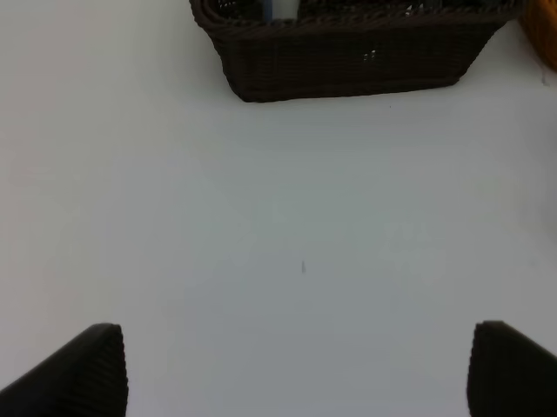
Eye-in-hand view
What is the two-direction offset between the gripper axis and the dark basket at (348, 60), in meters?
To aim the arm at the dark basket at (348, 60), jog it 0.060 m right and 0.012 m up.
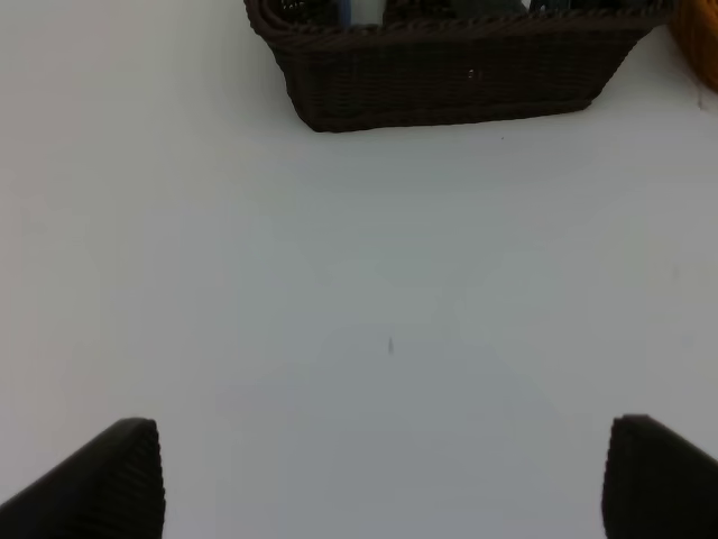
What is the two-direction offset between the gripper axis and the dark basket at (449, 79), in meters?
To aim the arm at the dark basket at (449, 79), jog it 0.060 m right and 0.011 m up.
